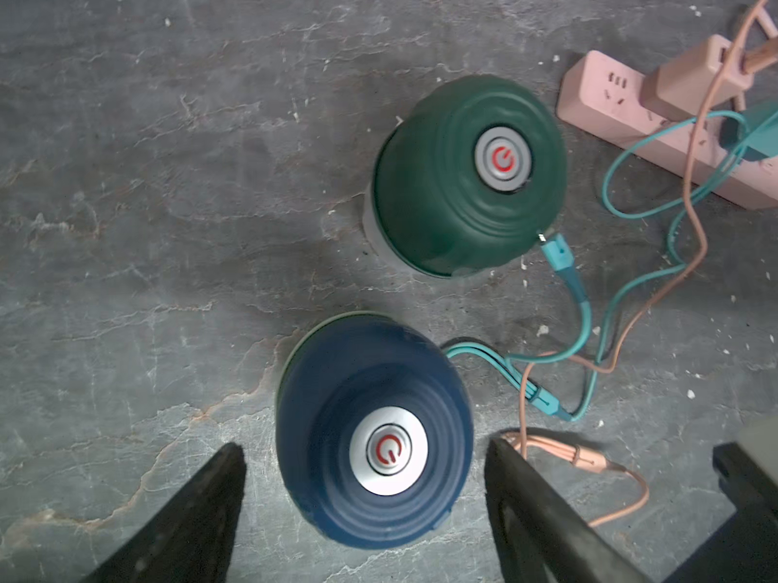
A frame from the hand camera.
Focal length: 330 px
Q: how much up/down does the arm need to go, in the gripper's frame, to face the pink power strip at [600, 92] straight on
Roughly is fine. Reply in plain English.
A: In the wrist camera image, the vertical offset of the pink power strip at [600, 92] from the gripper's pointing line is 9 cm up.
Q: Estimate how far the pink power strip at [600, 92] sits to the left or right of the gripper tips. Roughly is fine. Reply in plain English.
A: The side offset from the fingertips to the pink power strip at [600, 92] works out to 19 cm right.
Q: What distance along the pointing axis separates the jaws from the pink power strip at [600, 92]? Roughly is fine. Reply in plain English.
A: Along the gripper's pointing direction, the pink power strip at [600, 92] lies ahead of the fingertips by 23 cm.
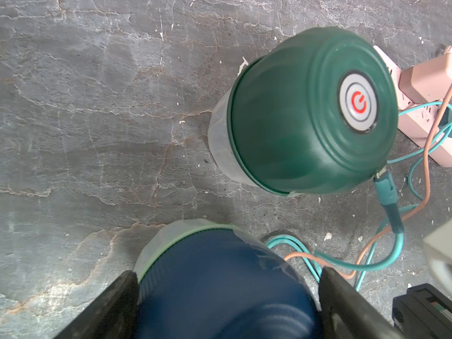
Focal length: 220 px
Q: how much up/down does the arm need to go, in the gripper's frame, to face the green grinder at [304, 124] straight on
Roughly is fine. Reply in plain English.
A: In the wrist camera image, the vertical offset of the green grinder at [304, 124] from the gripper's pointing line is 6 cm up.
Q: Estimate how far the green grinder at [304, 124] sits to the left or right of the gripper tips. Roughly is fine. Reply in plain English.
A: The side offset from the fingertips to the green grinder at [304, 124] works out to 3 cm right.
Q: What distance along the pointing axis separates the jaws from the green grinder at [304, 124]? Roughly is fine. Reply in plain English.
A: Along the gripper's pointing direction, the green grinder at [304, 124] lies ahead of the fingertips by 3 cm.
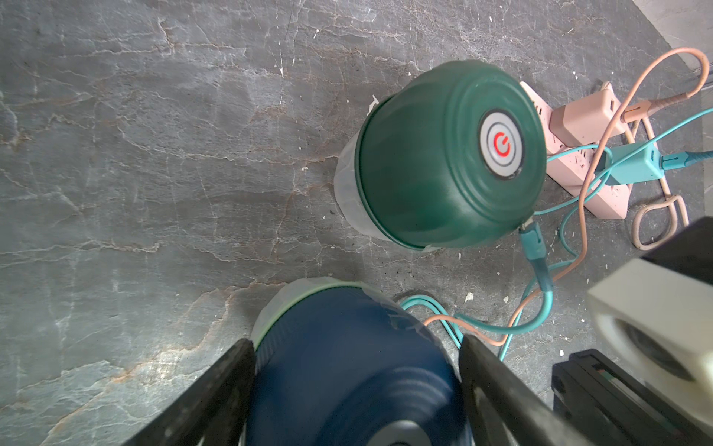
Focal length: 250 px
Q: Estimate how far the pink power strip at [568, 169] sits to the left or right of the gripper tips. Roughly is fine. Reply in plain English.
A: The side offset from the fingertips to the pink power strip at [568, 169] works out to 24 cm right.
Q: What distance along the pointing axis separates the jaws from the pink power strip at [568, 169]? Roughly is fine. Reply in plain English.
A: Along the gripper's pointing direction, the pink power strip at [568, 169] lies ahead of the fingertips by 20 cm.
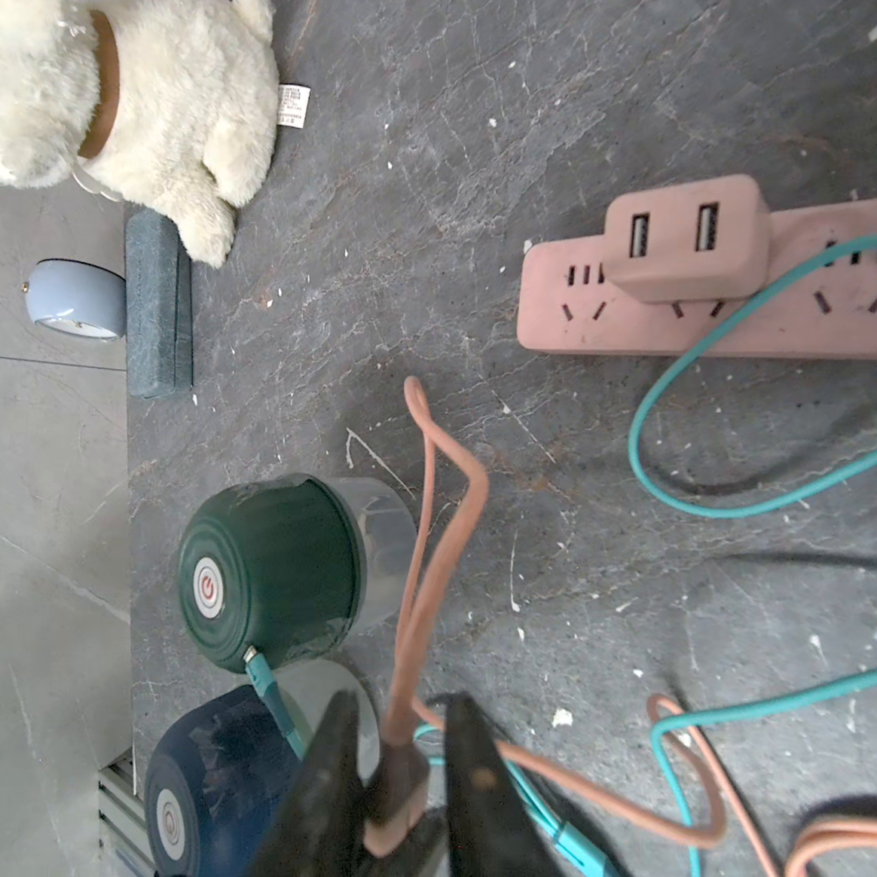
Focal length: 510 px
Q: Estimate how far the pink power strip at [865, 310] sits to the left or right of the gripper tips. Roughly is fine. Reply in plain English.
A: The side offset from the fingertips to the pink power strip at [865, 310] works out to 14 cm right.
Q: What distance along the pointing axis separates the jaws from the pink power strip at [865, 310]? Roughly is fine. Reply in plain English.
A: Along the gripper's pointing direction, the pink power strip at [865, 310] lies ahead of the fingertips by 9 cm.
